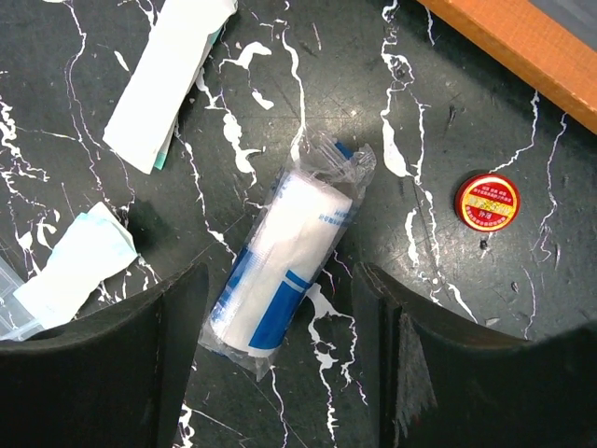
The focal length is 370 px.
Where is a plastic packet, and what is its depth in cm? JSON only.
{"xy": [313, 200], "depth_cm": 14.6}
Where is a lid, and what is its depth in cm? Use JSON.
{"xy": [488, 200], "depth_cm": 15.9}
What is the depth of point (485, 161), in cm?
16.3
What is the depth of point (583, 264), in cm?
16.8
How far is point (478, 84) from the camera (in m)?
0.16
